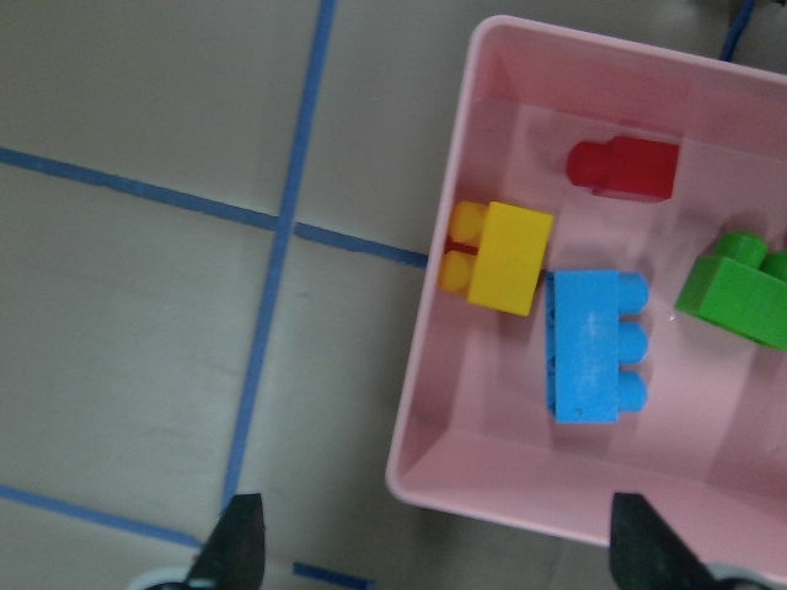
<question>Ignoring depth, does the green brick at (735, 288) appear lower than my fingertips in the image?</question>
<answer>No.</answer>
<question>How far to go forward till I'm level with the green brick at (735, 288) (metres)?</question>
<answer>0.185 metres from the fingertips.</answer>
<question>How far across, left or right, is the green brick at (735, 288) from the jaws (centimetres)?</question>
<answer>Roughly 18.7 centimetres to the right for the green brick at (735, 288).</answer>
